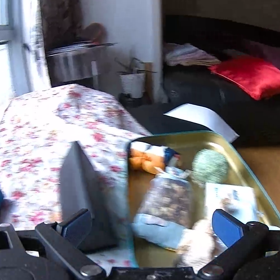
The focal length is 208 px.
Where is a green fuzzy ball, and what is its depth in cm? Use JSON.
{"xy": [210, 165], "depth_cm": 30.9}
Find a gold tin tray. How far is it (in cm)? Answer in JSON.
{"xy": [237, 166], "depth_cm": 34.2}
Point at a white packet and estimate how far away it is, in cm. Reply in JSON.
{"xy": [231, 197], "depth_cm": 26.8}
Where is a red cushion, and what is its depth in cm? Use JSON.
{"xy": [256, 76], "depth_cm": 91.6}
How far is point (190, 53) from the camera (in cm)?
113.1
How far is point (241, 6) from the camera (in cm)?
168.9
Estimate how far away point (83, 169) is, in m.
0.244
